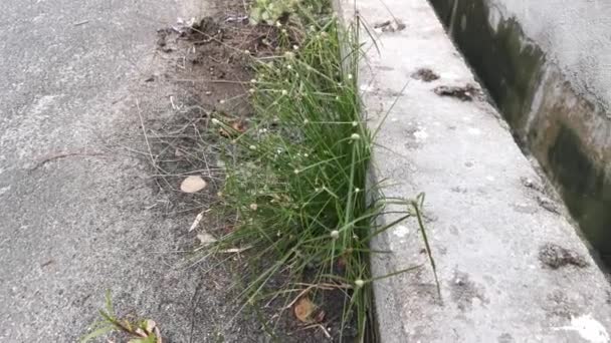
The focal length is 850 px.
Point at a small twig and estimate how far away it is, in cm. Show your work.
Position in the image: (63, 156)
Opposite edges: (29, 168), (104, 152)
Apparent size = sqrt((104 - 29)**2 + (168 - 152)**2) = 77 px
Real size ~ 10.2 cm
Depth = focal length * real size / apparent size = 850 * 10.2 / 77 = 112.6 cm
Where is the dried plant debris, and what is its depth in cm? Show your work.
Position in the image: (560, 257)
Opposite edges: (539, 252), (589, 264)
Apparent size = sqrt((589 - 539)**2 + (264 - 252)**2) = 51 px
Real size ~ 5.1 cm
Depth = focal length * real size / apparent size = 850 * 5.1 / 51 = 85.0 cm
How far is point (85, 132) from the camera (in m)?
1.199
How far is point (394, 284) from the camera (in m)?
0.832
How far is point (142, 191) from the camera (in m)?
1.103
